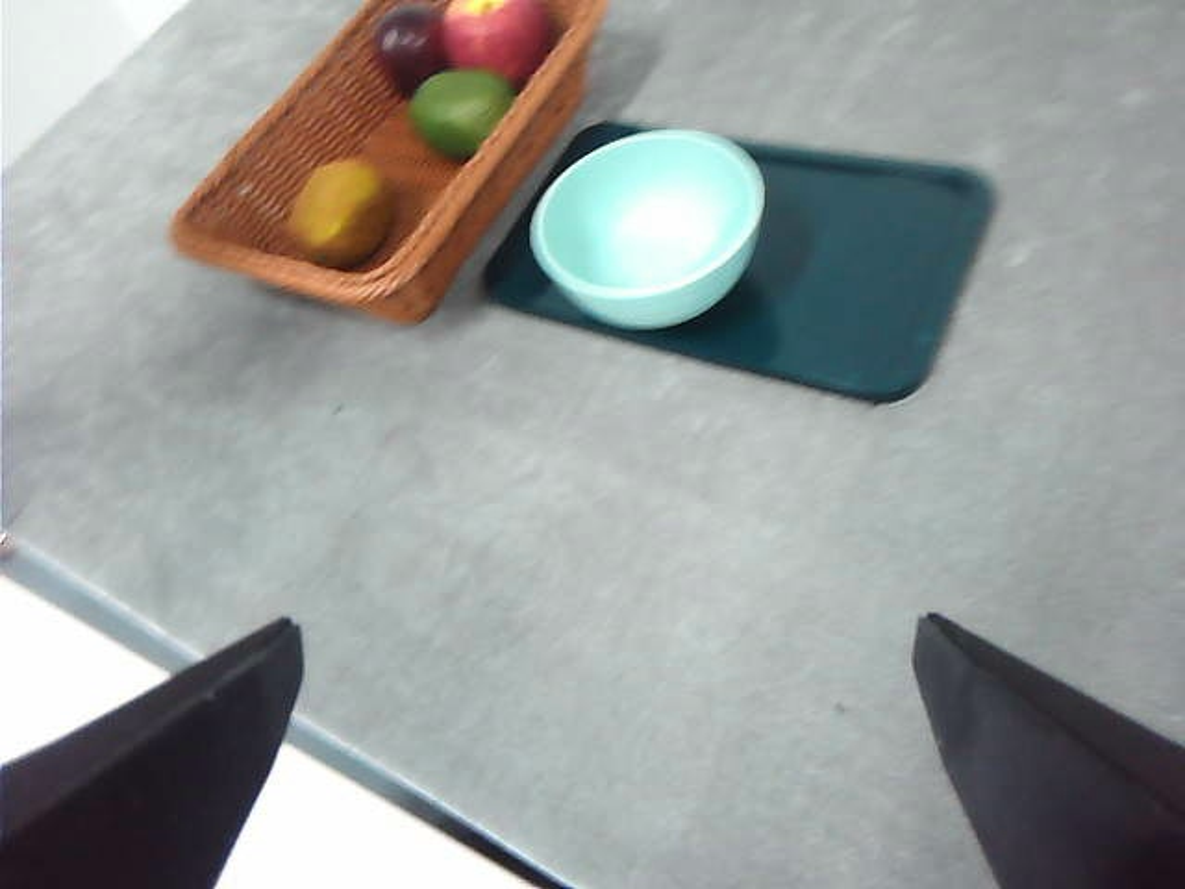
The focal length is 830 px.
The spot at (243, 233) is 3.1 cm above the table.
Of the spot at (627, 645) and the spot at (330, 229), the spot at (627, 645) is lower.
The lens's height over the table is 35.9 cm.
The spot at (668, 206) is 2.4 cm above the table.
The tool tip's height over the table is 24.2 cm.
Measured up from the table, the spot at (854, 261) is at 0.0 cm.
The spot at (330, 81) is 5.2 cm above the table.
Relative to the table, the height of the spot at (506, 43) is 6.2 cm.
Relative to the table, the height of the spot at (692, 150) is 5.2 cm.
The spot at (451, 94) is 6.0 cm above the table.
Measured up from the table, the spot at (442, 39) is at 6.1 cm.
